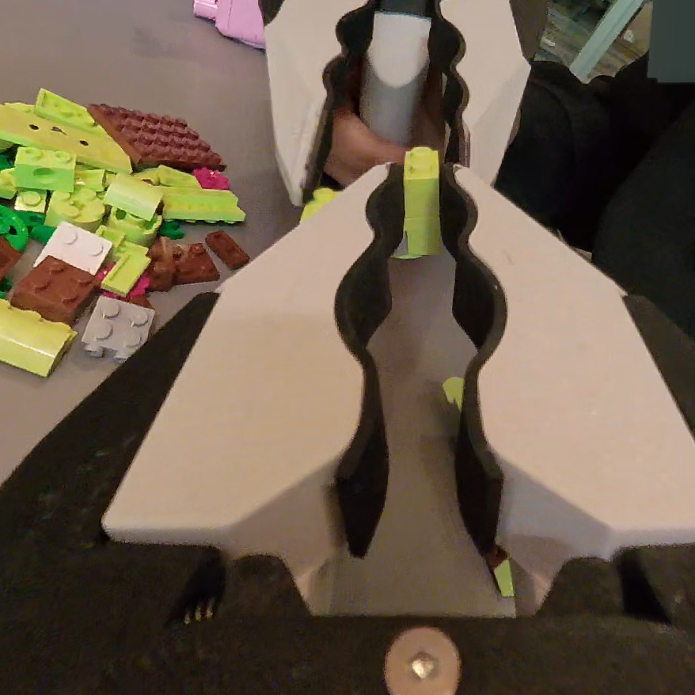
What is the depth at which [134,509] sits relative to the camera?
7.4 cm

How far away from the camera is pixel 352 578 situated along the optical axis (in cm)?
18.8

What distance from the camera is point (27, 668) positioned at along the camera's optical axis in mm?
64

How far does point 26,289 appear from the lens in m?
0.187

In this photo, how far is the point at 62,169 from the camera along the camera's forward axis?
205mm

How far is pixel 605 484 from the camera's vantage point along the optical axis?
0.069 meters

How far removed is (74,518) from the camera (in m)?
0.074

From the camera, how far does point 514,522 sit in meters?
0.074

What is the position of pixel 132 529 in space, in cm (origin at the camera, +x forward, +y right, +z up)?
(7.2, -2.0, -1.7)

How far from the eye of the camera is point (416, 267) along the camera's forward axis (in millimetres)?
296

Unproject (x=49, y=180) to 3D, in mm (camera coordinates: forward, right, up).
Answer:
(209, -92, 56)
